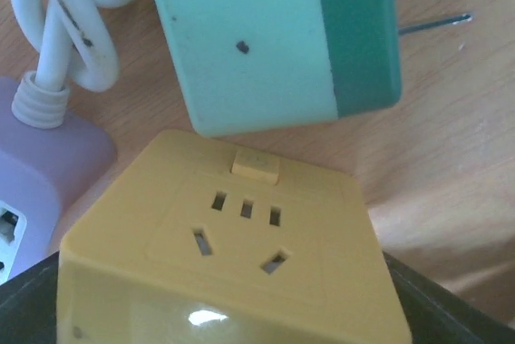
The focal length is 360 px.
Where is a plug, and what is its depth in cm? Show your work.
Pixel: (223, 252)
Edges: (61, 247), (379, 247)
Span in the image = 379 - 61 = 318 px
Physical span ≈ 6.4 cm
Distance from the camera = focal length * physical span / span in the image = 360 * 6.4 / 318 = 7.2 cm
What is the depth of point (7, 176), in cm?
8.8
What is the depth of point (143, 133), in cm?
11.1
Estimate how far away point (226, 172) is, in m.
0.093
